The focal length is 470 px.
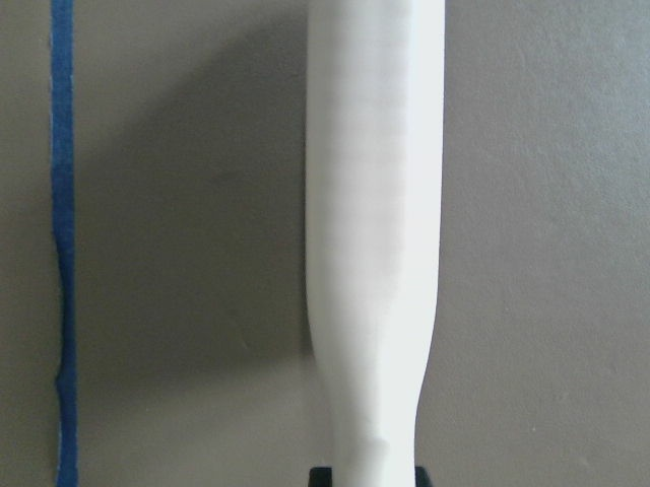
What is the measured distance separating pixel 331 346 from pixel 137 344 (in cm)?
12.5

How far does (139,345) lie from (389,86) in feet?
0.52

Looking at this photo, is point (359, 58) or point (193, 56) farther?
point (193, 56)

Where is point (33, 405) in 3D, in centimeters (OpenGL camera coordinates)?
(-13.1, -7.3, -20.8)

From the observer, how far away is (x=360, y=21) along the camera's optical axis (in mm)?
111

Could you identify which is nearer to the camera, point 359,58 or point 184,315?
point 359,58

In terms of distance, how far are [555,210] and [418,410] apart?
10.4 centimetres

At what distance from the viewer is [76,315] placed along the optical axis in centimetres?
20.7

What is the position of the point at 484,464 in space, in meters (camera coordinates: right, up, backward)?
(0.069, -0.097, -0.204)

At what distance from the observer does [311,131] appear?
0.398 feet

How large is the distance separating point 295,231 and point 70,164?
10.2 centimetres

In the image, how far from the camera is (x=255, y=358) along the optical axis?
20.5 cm

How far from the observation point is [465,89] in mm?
199

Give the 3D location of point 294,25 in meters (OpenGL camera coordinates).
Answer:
(-0.014, 0.092, -0.200)

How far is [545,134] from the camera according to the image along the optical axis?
0.651 ft

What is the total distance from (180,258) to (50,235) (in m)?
0.06

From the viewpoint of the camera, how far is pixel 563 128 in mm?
198

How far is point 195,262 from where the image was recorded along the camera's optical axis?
205 millimetres

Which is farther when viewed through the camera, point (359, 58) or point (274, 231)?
point (274, 231)

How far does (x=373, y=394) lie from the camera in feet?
0.36
